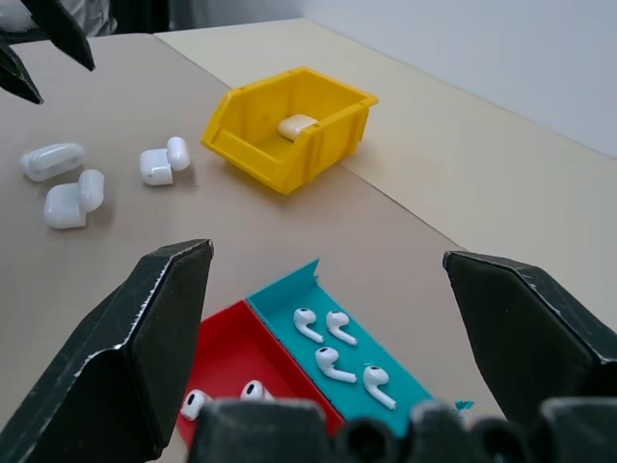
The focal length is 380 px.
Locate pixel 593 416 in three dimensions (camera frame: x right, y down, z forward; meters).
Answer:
(0.038, 0.025, 0.049)

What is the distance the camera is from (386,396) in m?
0.247

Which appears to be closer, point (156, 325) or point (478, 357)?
point (156, 325)

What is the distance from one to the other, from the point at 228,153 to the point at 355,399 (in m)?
0.266

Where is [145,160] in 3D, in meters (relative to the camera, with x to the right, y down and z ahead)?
(-0.162, -0.069, 0.388)

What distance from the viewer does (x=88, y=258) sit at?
30.9cm

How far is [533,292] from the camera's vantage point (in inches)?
2.68

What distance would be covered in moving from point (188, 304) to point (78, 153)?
0.364 meters

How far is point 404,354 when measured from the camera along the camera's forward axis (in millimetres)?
279

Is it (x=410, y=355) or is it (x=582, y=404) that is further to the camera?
(x=410, y=355)

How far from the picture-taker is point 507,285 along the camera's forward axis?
0.245ft

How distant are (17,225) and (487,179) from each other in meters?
0.503

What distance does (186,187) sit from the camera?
390 mm

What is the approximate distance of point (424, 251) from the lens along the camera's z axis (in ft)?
1.198

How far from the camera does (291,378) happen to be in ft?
0.794

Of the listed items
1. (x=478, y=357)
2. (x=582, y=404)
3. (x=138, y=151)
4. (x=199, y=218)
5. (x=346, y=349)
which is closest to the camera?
(x=582, y=404)

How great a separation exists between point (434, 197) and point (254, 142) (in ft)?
0.727

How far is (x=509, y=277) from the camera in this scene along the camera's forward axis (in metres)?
0.074

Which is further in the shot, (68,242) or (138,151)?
(138,151)

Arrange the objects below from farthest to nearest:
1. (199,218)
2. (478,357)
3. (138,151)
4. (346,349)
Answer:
(138,151), (199,218), (346,349), (478,357)

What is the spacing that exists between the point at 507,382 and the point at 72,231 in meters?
0.352

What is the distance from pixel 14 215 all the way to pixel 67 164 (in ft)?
0.223

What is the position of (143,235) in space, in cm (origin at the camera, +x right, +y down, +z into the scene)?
(-14.2, 0.7, 33.5)
